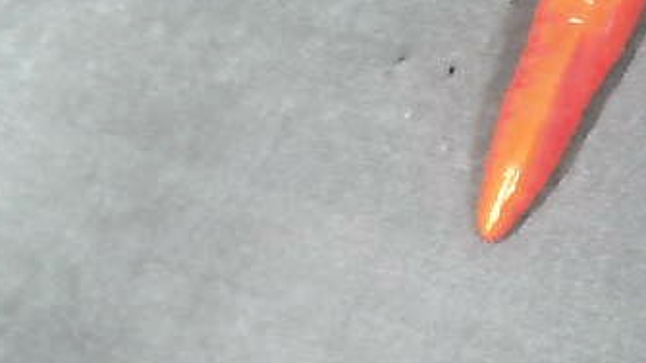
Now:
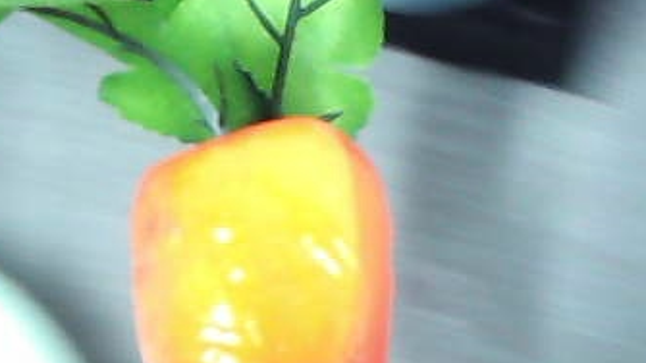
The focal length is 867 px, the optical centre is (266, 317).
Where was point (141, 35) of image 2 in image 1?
out of view
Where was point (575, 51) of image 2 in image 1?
out of view
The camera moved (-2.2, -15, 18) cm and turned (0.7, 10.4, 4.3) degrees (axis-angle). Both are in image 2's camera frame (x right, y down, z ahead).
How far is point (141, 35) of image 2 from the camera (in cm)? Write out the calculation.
Same point in image 1: out of view, so can't triangulate
Depth by eye ≈ 13.2 cm
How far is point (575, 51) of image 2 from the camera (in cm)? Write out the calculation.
Same point in image 1: out of view, so can't triangulate
Depth by eye ≈ 23.4 cm
